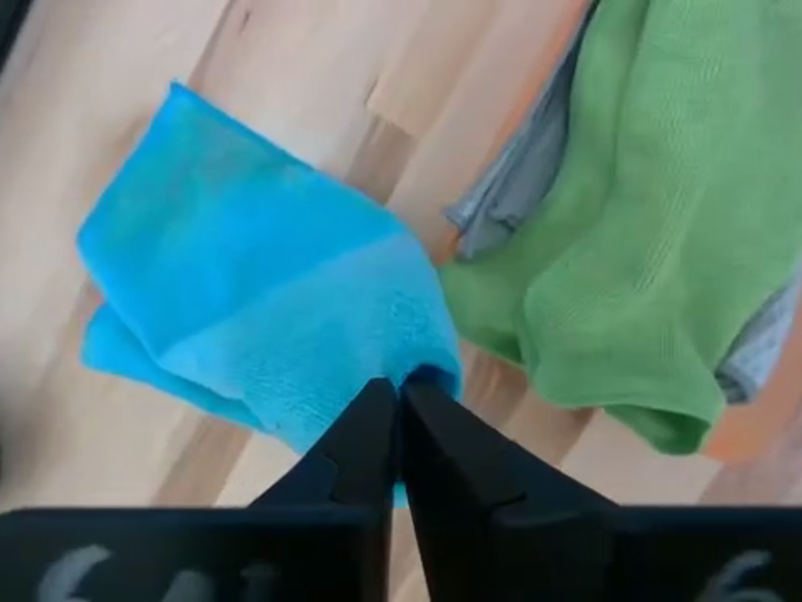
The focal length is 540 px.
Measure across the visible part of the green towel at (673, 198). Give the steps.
Actual span ≈ 12.1 cm
Opposite edges: (569, 143), (795, 263)
Apparent span = sqrt((795 - 569)^2 + (263 - 143)^2) = 256 px
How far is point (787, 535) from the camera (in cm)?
3.5
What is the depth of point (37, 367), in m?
0.331
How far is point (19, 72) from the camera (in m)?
0.303
